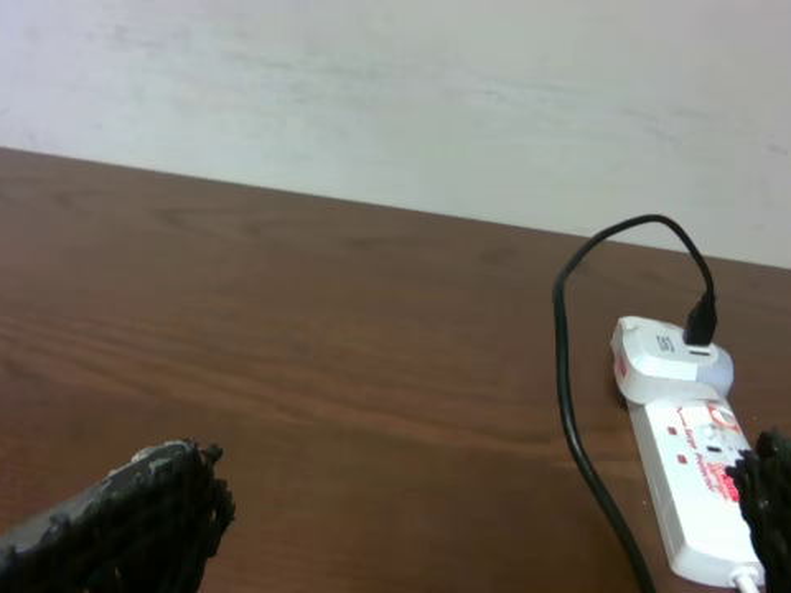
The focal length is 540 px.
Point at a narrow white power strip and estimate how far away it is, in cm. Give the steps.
Position in the image: (674, 376)
Edges: (642, 463), (748, 442)
Size in the image = sqrt((748 - 642)^2 + (463 - 442)^2) = 108 px
Physical size ≈ 6.5 cm
Distance = focal length * physical size / size in the image = 540 * 6.5 / 108 = 32.5 cm
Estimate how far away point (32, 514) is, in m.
0.254
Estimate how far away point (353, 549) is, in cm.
26.0
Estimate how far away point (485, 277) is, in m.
0.512
